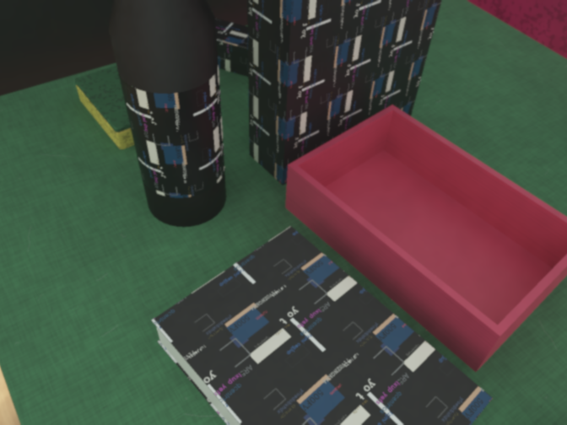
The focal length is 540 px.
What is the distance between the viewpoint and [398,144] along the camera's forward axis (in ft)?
1.847

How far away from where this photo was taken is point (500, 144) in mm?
604

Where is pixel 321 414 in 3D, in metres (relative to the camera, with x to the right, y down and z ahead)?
(0.026, 0.135, 0.359)

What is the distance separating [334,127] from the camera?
1.779ft

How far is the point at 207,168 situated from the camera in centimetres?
46.5

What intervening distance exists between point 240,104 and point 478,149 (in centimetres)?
27.7

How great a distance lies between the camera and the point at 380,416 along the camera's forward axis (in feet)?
1.179

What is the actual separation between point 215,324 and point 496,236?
281 millimetres

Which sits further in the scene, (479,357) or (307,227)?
(307,227)

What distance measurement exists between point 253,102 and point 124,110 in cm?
14.8

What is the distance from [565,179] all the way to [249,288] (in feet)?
1.224

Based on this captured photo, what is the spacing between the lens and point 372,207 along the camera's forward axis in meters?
0.527

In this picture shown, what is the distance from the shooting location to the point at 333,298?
0.420 m

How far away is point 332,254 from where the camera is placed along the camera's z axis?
491mm

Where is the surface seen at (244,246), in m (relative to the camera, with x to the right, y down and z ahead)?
(-0.036, 0.031, 0.493)

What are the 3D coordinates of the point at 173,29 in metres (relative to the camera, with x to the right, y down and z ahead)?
(-0.074, -0.123, 0.365)

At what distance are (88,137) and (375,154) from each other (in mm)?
308

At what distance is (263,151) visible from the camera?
0.545 metres

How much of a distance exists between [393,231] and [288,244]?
114 millimetres
